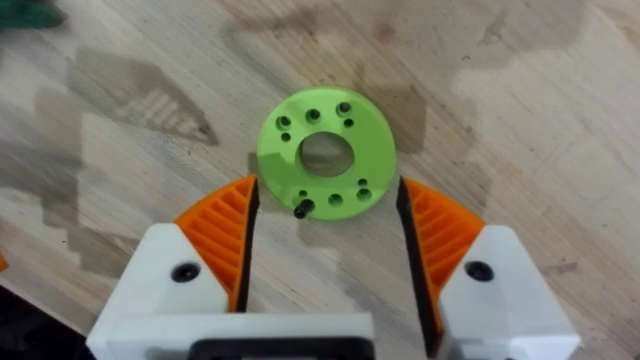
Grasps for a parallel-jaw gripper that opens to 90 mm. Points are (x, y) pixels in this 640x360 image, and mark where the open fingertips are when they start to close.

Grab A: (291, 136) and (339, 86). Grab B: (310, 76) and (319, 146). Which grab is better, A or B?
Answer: B

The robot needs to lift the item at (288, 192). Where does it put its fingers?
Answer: [[246, 134], [323, 151]]

